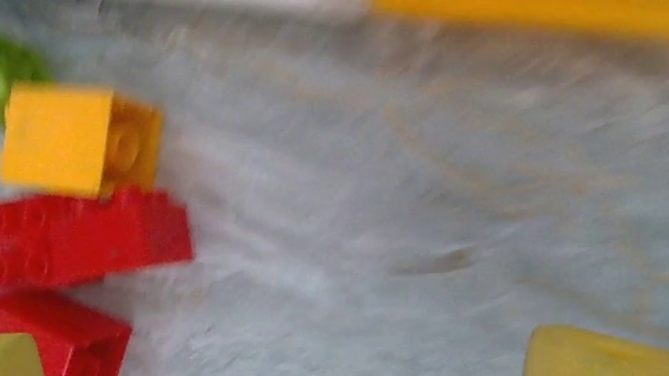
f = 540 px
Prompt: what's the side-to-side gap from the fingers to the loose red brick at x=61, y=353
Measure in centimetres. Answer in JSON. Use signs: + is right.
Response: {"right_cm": -6.3}

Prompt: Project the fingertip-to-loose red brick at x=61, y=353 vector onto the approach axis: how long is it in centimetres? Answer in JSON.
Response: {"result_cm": 4.7}

